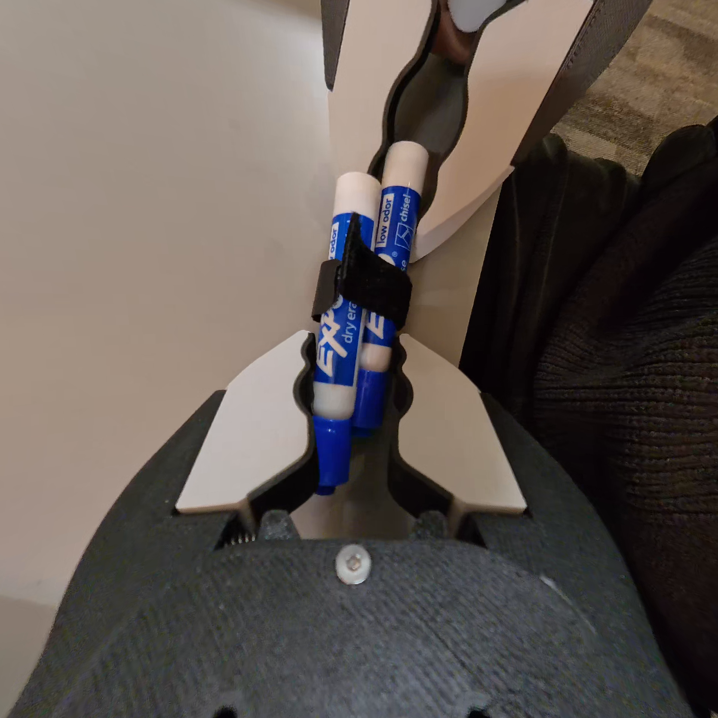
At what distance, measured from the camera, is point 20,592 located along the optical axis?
0.426ft

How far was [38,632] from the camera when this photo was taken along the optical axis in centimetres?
13.0

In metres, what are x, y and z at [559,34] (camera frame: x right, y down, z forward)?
(0.059, -0.096, 0.089)

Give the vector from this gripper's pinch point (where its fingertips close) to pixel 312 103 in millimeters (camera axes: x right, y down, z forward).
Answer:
(-23, -125, 14)

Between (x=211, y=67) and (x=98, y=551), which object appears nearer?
(x=98, y=551)

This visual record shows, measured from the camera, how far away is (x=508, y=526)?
5.9 cm

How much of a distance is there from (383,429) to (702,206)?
262 millimetres

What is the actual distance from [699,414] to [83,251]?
286 mm

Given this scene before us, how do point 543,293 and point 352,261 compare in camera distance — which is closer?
point 352,261

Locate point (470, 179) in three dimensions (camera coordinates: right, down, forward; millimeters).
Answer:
(43, -69, 116)

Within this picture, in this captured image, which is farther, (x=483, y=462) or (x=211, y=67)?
(x=211, y=67)

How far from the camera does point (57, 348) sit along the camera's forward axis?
0.454ft

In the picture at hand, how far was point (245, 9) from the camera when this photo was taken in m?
0.158

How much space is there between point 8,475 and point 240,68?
22.3 centimetres

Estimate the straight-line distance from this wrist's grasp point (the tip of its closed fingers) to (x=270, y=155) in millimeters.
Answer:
106

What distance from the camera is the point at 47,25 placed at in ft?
0.483

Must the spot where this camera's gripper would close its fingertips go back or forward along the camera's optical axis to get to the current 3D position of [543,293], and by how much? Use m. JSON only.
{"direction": "forward", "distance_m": 0.073}

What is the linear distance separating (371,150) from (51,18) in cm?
18.0

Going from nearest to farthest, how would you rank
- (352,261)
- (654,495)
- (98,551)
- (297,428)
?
(98,551) < (297,428) < (352,261) < (654,495)

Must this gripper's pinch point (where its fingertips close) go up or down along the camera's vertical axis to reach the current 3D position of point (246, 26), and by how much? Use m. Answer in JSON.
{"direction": "up", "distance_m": 0.165}

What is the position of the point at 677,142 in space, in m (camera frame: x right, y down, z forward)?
(0.247, -0.168, 0.234)

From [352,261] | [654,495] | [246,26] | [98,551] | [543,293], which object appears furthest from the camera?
[543,293]

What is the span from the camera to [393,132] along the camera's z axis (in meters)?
0.125

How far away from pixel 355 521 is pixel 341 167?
160 millimetres

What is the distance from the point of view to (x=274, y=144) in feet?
0.509

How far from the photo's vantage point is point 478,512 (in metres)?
0.062
